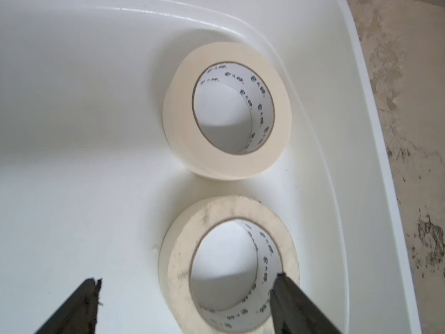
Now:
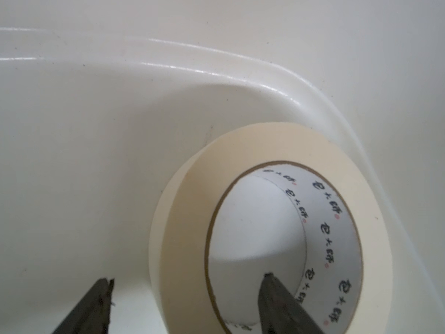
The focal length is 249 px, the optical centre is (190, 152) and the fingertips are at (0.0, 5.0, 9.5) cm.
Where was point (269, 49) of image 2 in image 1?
[227, 5]
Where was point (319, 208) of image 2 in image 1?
[255, 93]
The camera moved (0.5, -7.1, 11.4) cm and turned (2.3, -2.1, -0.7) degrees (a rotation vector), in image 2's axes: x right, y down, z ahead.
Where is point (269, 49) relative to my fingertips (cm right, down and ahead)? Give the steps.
Same point in image 1: (227, 5)
Lens distortion: small
With the camera's turn undone = (227, 5) rotated by (-2.3, 2.1, 0.7) degrees = (237, 18)
Shift in x = 237 - 269 = -32 px
Pixels from centre = 237 - 190 = 47 px
Depth = (focal length × move right - pixels from centre × move ahead) / shift = (249 × 0.5 - 47 × 11.4) / (-32) = (124.5 - 535.8) / (-32) = -411.3 / (-32) = 12.9 cm
Right of the camera ≈ 4.1 cm
Down from the camera ≈ -5.0 cm
Offset = (right, down, depth) - fingertips = (4.1, -5.0, 12.9) - (0.0, 5.0, 9.5) = (4.1, -10.0, 3.4) cm
If I closed now, would that point be between the fingertips? no
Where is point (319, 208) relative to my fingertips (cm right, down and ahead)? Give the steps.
Same point in image 1: (255, 93)
Lens distortion: small, but non-square pixels can throw off triangulation
Depth by eye ≈ 13.8 cm
Right of the camera ≈ 7.1 cm
Down from the camera ≈ 2.9 cm
Offset = (right, down, depth) - fingertips = (7.1, 2.9, 13.8) - (0.0, 5.0, 9.5) = (7.1, -2.1, 4.3) cm
If I closed now, would that point be between the fingertips? no
